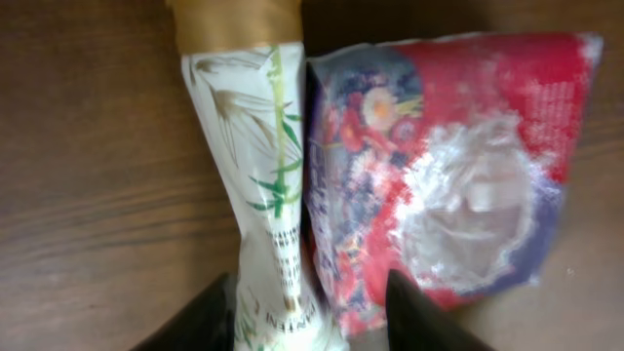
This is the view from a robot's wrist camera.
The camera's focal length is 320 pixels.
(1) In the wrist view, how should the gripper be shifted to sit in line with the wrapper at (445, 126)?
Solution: 5.0 centimetres right; 3.7 centimetres up
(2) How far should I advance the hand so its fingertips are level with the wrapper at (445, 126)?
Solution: approximately 4.3 centimetres
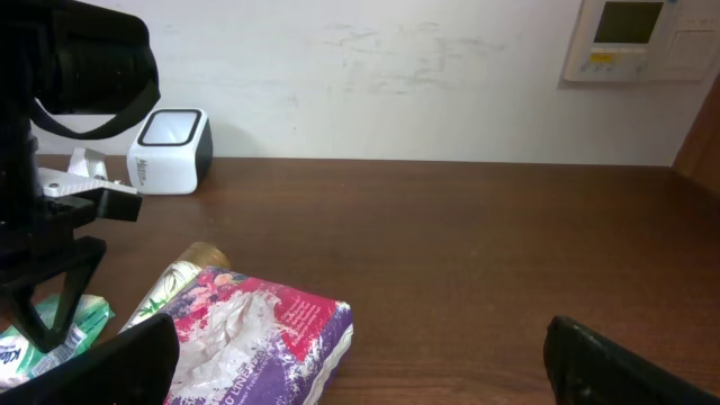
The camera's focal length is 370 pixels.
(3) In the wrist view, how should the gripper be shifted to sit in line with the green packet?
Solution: 22.2 centimetres left; 12.9 centimetres down
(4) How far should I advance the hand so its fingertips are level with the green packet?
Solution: approximately 10.2 centimetres
